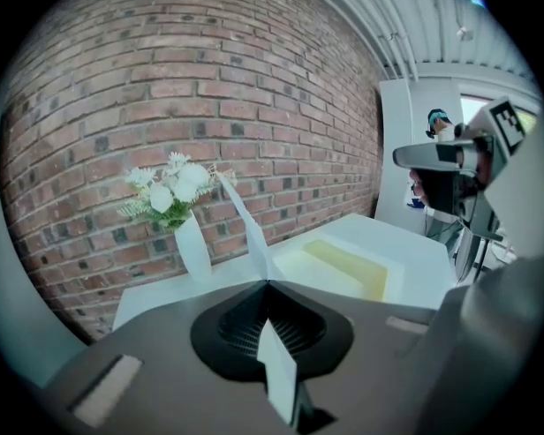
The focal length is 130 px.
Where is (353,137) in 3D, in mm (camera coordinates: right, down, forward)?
(516, -508, 691)

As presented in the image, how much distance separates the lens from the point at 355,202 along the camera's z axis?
91.4 cm

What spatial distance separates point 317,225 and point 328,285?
15.69 inches

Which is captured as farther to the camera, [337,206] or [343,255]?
[337,206]

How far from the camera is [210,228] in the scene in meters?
0.377

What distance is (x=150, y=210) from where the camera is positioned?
18.3 cm

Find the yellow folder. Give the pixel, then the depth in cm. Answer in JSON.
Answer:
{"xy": [343, 267], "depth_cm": 36.3}

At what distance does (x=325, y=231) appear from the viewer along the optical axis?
62.5cm

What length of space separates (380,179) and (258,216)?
4.971ft

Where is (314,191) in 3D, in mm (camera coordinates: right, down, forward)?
(199, -120, 599)

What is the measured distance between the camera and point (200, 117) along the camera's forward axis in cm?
27.3

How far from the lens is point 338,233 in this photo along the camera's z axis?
23.72 inches

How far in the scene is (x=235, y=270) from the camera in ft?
1.280

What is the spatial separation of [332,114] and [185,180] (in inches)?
28.30

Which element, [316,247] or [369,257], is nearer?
[369,257]

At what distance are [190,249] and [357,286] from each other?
0.454 meters

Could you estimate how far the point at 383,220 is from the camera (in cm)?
109.4

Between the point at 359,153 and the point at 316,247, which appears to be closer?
the point at 316,247
